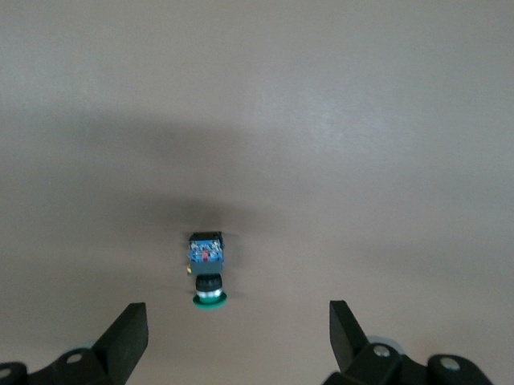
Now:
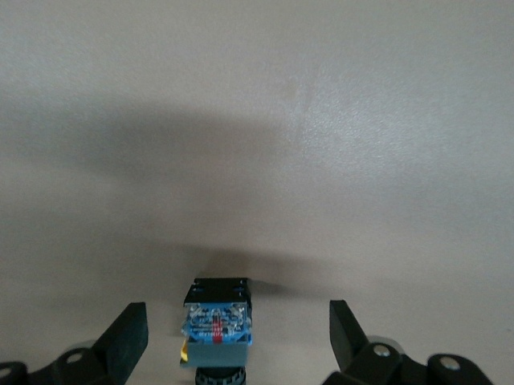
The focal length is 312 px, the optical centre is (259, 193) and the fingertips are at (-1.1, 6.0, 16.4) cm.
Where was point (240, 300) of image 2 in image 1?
[215, 237]
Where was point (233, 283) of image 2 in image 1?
[213, 233]
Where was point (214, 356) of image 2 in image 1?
[204, 268]
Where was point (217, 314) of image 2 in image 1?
[204, 246]
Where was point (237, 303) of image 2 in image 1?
[214, 240]
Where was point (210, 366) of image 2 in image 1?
[203, 274]
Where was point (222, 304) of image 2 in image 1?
[207, 241]
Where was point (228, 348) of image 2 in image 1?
[211, 264]
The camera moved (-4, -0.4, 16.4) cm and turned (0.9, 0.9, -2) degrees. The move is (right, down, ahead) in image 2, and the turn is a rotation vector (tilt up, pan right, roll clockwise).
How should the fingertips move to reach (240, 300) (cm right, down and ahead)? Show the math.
Same point in image 1: (215, 237)
Lens distortion: small
Corrected for the turn = (215, 237) rotated by (-0.9, -0.9, 2) degrees = (208, 240)
Parallax in y = 240 − 300 = -60 px
Pixels from centre = 240 − 193 = 47 px
Depth = (focal length × move down − pixels from centre × move ahead) ÷ parallax = (312 × (-0.4) − 47 × 16.4) ÷ (-60) = (-124.8 − 770.8) ÷ (-60) = -895.6 ÷ (-60) = 14.9 cm
Right of the camera = (x − centre x) × depth ÷ focal length = (240 − 259) × 14.9 ÷ 312 = -0.9 cm
Down from the camera = (y − centre y) × depth ÷ focal length = (300 − 193) × 14.9 ÷ 312 = 5.1 cm
Offset = (right, down, depth) − fingertips = (-0.9, 5.1, 14.9) − (-1.1, 6.0, 16.4) = (0.2, -0.9, -1.5) cm
Between the fingers? maybe
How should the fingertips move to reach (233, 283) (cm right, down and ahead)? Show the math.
Same point in image 1: (213, 233)
Lens distortion: small
Corrected for the turn = (213, 233) rotated by (-0.9, -0.9, 2) degrees = (206, 236)
Parallax in y = 236 − 283 = -47 px
Pixels from centre = 236 − 193 = 43 px
Depth = (focal length × move down − pixels from centre × move ahead) ÷ parallax = (312 × (-0.4) − 43 × 16.4) ÷ (-47) = (-124.8 − 705.2) ÷ (-47) = -830 ÷ (-47) = 17.7 cm
Right of the camera = (x − centre x) × depth ÷ focal length = (233 − 259) × 17.7 ÷ 312 = -1.5 cm
Down from the camera = (y − centre y) × depth ÷ focal length = (283 − 193) × 17.7 ÷ 312 = 5.1 cm
Offset = (right, down, depth) − fingertips = (-1.5, 5.1, 17.7) − (-1.1, 6.0, 16.4) = (-0.4, -0.9, 1.3) cm
Between the fingers? maybe
